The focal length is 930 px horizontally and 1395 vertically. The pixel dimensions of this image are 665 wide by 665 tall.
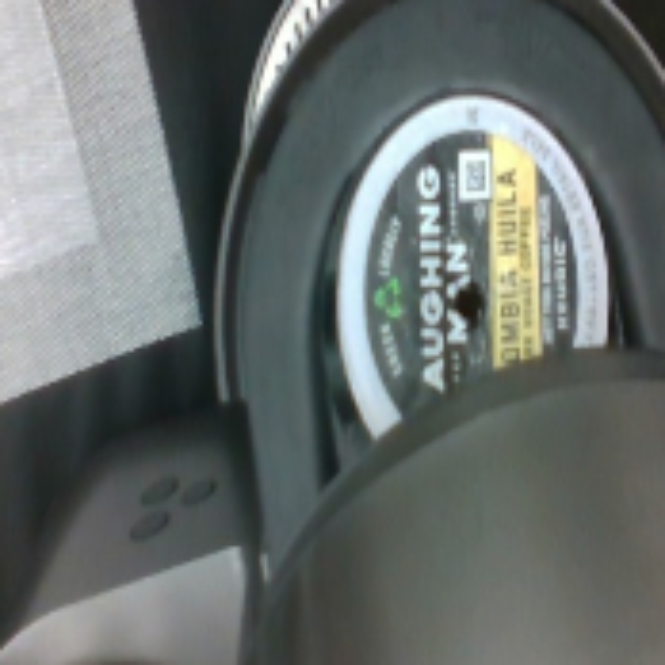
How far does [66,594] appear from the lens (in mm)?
367

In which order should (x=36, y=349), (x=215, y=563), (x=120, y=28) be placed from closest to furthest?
(x=215, y=563) → (x=120, y=28) → (x=36, y=349)

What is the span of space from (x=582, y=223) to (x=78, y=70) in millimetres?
328

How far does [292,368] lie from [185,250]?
289 mm

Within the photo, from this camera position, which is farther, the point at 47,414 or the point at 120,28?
the point at 47,414

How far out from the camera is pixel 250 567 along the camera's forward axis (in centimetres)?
35.4

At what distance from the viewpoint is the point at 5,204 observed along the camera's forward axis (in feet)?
1.531

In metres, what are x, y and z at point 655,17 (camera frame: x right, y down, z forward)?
(0.154, -0.100, 0.444)

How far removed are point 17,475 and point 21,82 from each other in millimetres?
135

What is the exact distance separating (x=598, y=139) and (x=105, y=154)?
322 millimetres

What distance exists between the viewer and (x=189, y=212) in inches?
18.29

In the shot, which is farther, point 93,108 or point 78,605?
point 93,108

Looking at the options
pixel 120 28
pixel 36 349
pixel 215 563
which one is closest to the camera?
pixel 215 563

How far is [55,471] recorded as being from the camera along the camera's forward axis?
0.493 meters

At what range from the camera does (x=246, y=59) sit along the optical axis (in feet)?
1.475

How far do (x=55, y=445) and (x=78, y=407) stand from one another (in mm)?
19

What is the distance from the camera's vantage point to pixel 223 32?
0.448m

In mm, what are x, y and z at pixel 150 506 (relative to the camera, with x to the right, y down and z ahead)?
(-77, 49, 402)

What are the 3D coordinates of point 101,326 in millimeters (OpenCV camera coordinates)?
(-116, -2, 478)

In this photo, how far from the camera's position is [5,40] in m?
0.450

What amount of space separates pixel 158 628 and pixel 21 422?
163 millimetres

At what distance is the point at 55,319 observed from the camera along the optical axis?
478 mm
